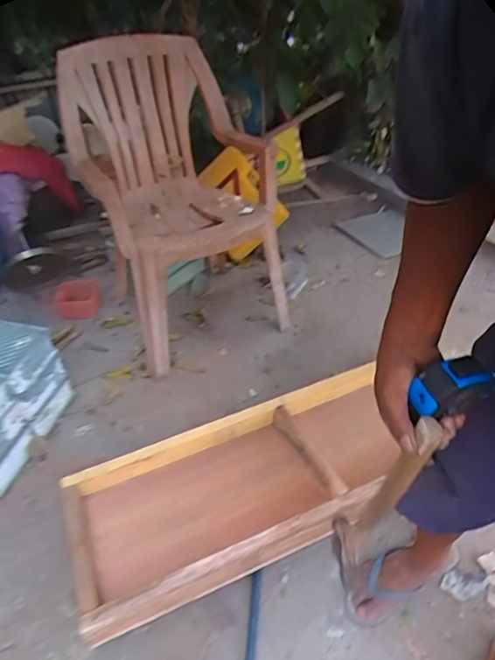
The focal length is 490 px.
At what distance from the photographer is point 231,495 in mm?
1203

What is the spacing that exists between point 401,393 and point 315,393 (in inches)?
34.26

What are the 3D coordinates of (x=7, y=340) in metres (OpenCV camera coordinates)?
(-0.657, 0.028, 1.352)

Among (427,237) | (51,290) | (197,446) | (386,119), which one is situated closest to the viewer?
(427,237)

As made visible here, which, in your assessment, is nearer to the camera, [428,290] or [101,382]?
[428,290]

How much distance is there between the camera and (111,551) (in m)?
1.091

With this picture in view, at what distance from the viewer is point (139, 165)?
1577 millimetres

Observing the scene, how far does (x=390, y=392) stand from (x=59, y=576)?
3.057 feet

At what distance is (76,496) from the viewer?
121.3 centimetres

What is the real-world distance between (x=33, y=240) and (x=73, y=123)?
92.2cm

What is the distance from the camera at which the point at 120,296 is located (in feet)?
6.011

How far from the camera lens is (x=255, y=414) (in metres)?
1.353

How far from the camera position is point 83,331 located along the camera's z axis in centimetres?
172.1

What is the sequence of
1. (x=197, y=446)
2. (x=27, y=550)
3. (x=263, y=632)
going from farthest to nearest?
(x=197, y=446), (x=27, y=550), (x=263, y=632)

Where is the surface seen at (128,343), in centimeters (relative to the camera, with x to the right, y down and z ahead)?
(-40.1, 4.6, 166.1)

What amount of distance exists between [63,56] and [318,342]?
3.568 ft

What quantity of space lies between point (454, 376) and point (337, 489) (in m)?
0.697

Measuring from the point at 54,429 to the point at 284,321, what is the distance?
0.799m

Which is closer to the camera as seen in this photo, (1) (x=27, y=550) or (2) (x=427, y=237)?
(2) (x=427, y=237)

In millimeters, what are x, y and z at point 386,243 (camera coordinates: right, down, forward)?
(579, -360, 2062)

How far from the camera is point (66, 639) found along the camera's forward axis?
101.7 centimetres

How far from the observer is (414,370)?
1.800 feet

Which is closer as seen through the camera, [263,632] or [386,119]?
[263,632]
